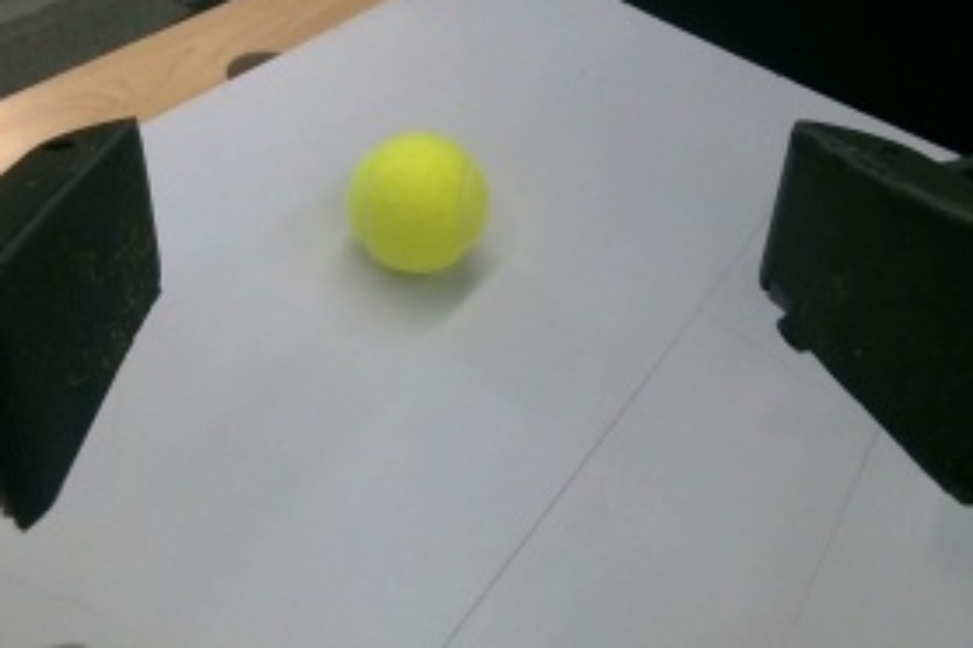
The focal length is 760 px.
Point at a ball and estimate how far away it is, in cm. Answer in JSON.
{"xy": [418, 204], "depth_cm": 33.6}
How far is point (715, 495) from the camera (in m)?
0.31
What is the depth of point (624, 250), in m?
0.41
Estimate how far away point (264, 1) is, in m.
0.58
